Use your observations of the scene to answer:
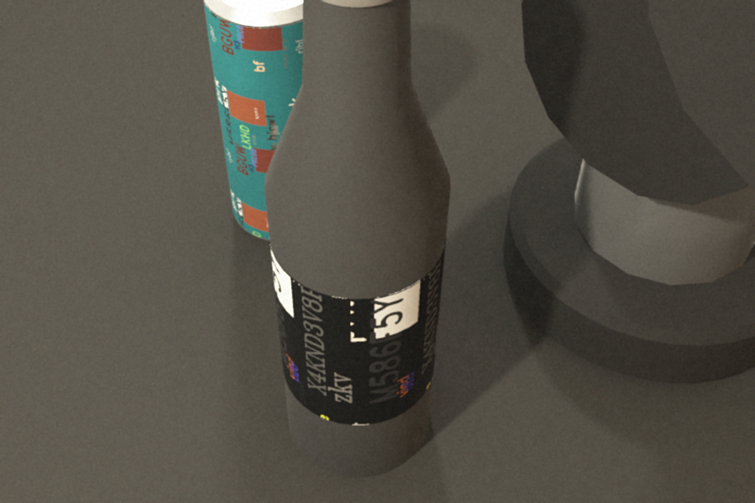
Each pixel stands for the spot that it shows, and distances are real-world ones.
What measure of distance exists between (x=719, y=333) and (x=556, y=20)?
0.150 metres

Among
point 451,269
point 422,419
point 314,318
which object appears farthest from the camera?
point 451,269

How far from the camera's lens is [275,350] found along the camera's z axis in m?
0.440

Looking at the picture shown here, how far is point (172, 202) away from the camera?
50.2 centimetres

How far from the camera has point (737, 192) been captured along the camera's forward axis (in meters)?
0.383

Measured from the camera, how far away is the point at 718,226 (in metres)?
0.397

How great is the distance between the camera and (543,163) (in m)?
0.474

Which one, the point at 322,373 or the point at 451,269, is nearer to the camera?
the point at 322,373

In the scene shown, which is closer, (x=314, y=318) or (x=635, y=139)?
(x=314, y=318)

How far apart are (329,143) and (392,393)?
0.377ft

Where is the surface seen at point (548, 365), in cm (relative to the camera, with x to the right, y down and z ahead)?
(7.6, 5.1, 43.6)

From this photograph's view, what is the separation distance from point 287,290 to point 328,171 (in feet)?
0.189

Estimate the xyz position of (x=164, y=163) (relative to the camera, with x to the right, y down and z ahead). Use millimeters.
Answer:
(-114, -47, 522)

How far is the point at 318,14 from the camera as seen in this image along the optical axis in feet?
0.838

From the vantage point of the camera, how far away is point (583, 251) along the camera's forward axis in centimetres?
43.5

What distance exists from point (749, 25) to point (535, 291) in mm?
238

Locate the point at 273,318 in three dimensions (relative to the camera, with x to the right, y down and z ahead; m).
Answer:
(-0.048, 0.031, 0.452)

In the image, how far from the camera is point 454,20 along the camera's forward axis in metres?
0.612

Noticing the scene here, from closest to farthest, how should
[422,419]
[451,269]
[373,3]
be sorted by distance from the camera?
[373,3] → [422,419] → [451,269]

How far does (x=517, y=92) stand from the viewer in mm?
565

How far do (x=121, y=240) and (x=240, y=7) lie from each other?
152 mm

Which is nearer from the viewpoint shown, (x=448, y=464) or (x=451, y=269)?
(x=448, y=464)

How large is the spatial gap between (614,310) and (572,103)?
0.095 m
